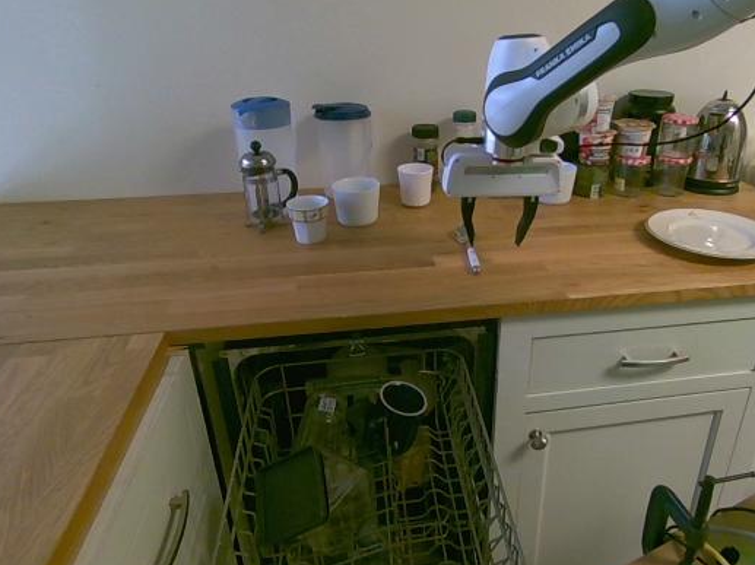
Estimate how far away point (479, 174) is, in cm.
94.4
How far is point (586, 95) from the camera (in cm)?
80.6
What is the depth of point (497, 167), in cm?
94.4
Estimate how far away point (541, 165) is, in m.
0.953
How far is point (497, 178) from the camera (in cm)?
95.2
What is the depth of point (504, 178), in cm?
95.3
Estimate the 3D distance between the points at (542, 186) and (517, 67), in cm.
20.8
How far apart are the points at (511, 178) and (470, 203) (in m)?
0.079
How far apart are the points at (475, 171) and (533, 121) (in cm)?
20.8
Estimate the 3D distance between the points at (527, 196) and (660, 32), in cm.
38.4
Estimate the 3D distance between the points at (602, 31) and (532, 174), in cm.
32.3
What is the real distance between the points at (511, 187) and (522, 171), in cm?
3.1
